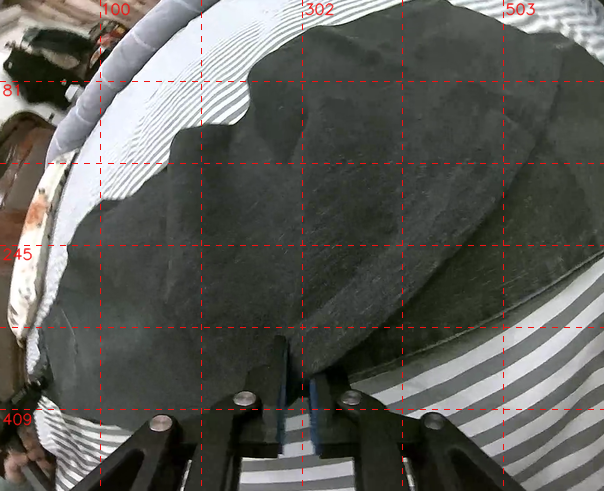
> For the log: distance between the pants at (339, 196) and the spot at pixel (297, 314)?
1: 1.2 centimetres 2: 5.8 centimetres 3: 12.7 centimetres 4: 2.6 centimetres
2: 5.8 centimetres
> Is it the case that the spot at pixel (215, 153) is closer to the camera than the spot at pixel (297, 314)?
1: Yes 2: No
2: No
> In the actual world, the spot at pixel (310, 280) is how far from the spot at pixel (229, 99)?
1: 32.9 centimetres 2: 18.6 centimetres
2: 18.6 centimetres
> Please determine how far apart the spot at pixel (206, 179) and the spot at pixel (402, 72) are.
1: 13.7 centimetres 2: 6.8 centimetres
1: 13.7 centimetres
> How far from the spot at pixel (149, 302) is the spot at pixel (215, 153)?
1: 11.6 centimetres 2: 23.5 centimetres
1: 11.6 centimetres
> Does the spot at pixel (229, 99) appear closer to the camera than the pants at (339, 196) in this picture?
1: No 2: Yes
1: No
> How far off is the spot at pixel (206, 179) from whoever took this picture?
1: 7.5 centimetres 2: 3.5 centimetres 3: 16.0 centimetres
3: 16.0 centimetres
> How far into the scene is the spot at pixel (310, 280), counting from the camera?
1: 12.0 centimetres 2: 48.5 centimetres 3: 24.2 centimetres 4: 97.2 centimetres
1: 12.0 centimetres
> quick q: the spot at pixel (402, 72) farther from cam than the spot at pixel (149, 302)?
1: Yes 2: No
2: No
